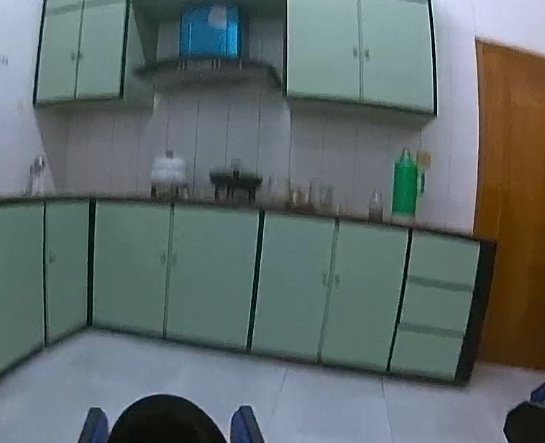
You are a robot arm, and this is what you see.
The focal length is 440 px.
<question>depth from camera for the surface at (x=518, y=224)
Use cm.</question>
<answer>Somewhere near 248.5 cm.</answer>
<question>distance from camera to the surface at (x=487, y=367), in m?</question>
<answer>2.442 m from the camera.</answer>
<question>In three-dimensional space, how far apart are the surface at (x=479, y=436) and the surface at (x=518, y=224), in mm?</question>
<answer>It comes to 1426 mm.</answer>
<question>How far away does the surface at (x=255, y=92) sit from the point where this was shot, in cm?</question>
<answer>Roughly 267.8 cm.</answer>
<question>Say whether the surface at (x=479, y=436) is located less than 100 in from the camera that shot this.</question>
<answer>Yes</answer>
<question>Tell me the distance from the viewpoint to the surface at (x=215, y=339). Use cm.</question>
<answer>Maybe 223.4 cm.</answer>
